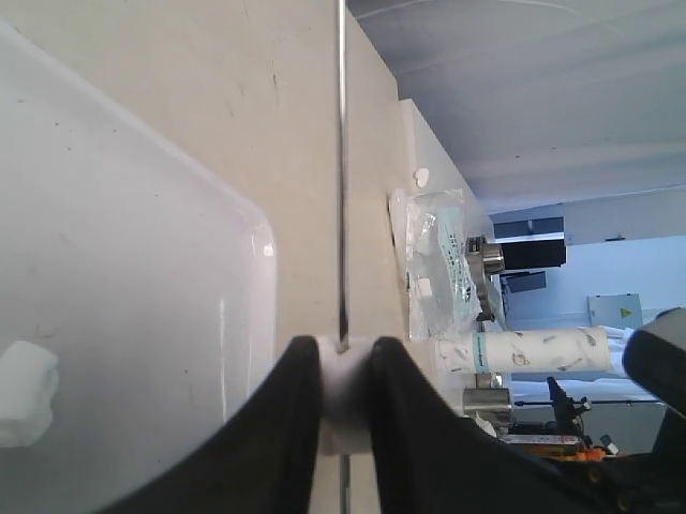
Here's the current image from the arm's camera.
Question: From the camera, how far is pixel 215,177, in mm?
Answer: ~302 millimeters

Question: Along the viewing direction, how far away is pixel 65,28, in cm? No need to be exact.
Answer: ~22 centimeters

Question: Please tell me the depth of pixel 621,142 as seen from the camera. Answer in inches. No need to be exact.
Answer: ~54 inches

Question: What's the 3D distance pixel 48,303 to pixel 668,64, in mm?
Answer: ~1142 millimeters

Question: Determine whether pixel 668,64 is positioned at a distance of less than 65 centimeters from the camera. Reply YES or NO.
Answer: NO

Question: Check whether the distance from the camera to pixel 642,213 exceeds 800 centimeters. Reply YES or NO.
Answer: NO

